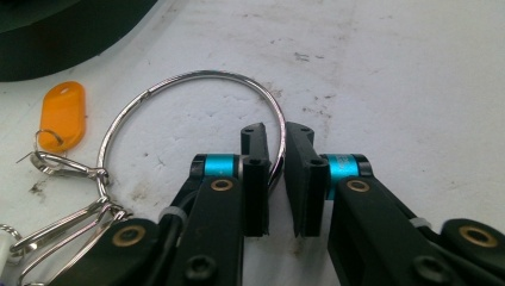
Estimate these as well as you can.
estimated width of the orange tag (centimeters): 2.4
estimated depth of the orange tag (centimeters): 13.5
